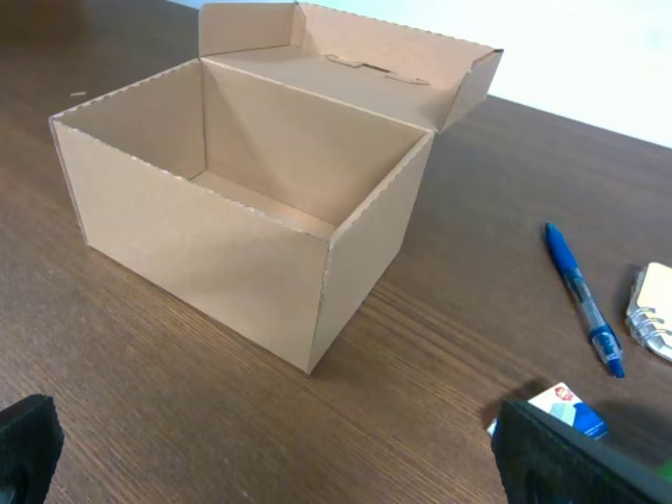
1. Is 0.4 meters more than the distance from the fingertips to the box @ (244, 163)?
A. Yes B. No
A.
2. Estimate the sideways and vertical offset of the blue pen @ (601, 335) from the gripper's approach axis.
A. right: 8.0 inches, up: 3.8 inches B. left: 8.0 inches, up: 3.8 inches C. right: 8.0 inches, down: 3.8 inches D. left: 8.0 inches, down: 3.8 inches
C.
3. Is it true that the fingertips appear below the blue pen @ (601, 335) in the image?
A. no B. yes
B.
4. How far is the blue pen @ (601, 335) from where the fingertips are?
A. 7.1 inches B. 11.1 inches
B.
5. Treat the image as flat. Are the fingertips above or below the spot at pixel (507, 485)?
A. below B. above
B.
